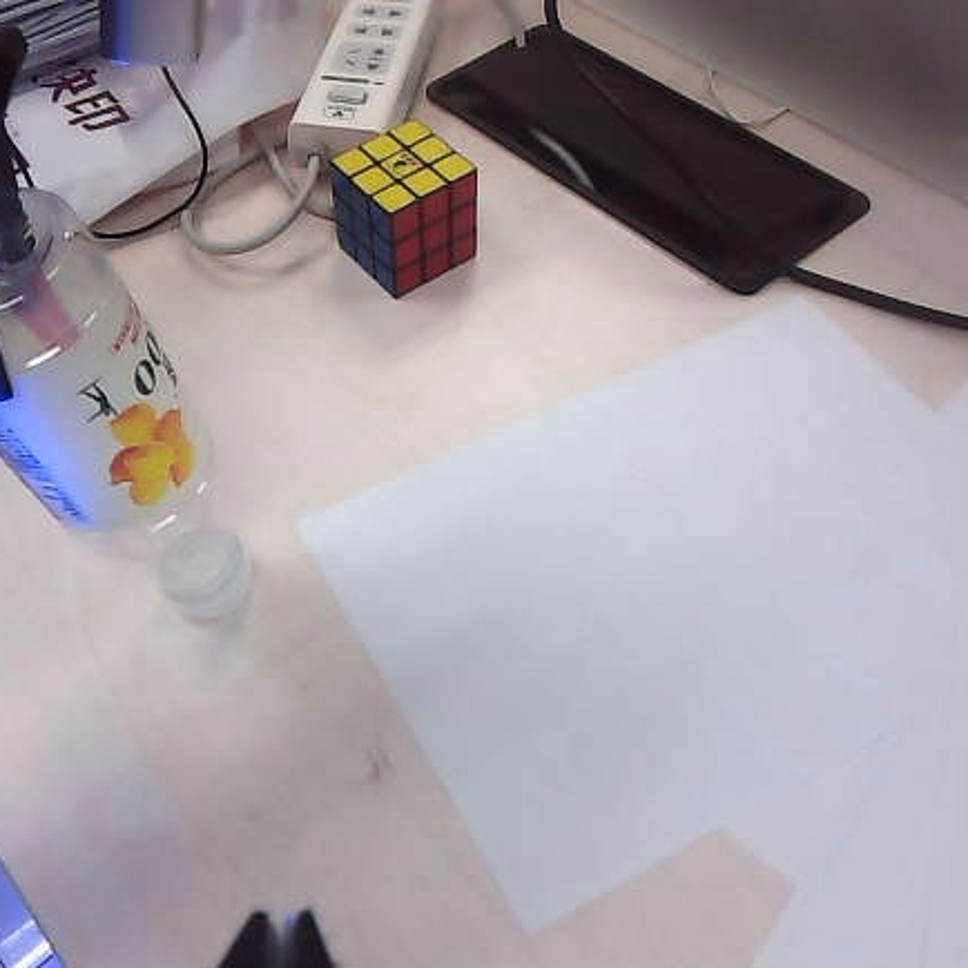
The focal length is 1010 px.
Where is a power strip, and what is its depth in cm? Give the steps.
Position in the image: (364, 88)
Edges: (321, 59), (410, 101)
Apparent size = √((410 − 321)² + (101 − 59)²) = 98 px
Physical size ≈ 6.0 cm
Depth = focal length × physical size ÷ apparent size = 1010 × 6.0 ÷ 98 = 61.8 cm
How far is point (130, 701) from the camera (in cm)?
43.8
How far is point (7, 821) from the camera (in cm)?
41.1
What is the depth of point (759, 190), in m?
0.586
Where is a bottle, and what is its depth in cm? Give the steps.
Position in the image: (97, 429)
Edges: (20, 476), (174, 366)
Apparent size = √((174 − 20)² + (476 − 366)²) = 189 px
Physical size ≈ 6.4 cm
Depth = focal length × physical size ÷ apparent size = 1010 × 6.4 ÷ 189 = 34.2 cm
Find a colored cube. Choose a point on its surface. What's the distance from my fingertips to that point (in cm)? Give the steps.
Where the fingertips would meet: pixel (279, 926), depth ≈ 9.6 cm
Colored cube: pixel (402, 188), depth ≈ 52.7 cm
Ahead = object depth − fingertip depth = 52.7 − 9.6 = 43.1 cm
Right of the fingertips ≈ 2.4 cm
Down from the fingertips ≈ -21.5 cm
Distance = √(ahead² + right² + down²) = √(43.1² + 2.4² + (-21.5)²) = 48.2 cm
